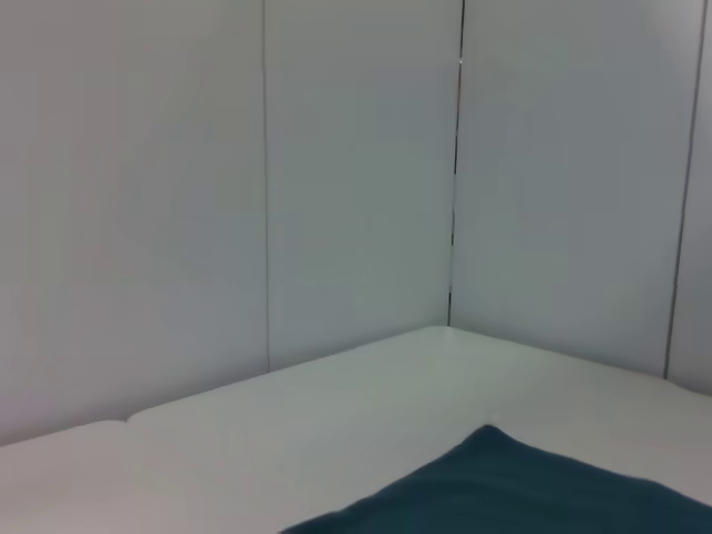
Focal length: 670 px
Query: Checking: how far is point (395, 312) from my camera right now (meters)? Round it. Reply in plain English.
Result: From the lens, point (395, 312) is about 1.14 m away.
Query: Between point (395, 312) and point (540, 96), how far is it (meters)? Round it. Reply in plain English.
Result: distance from point (540, 96) to point (395, 312) is roughly 0.41 m
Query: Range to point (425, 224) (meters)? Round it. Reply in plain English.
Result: The picture puts point (425, 224) at a depth of 1.14 m.
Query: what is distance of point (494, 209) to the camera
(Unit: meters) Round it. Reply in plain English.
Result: The estimated depth of point (494, 209) from the camera is 1.12 m.
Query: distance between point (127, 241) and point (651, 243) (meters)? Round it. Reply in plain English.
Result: The 3D distance between point (127, 241) and point (651, 243) comes to 0.69 m.
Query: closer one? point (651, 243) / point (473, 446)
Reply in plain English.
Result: In the comparison between point (651, 243) and point (473, 446), the closer to the camera is point (473, 446).
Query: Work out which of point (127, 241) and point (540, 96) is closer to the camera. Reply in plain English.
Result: Comparing point (127, 241) and point (540, 96), the smaller distance from the camera belongs to point (127, 241).
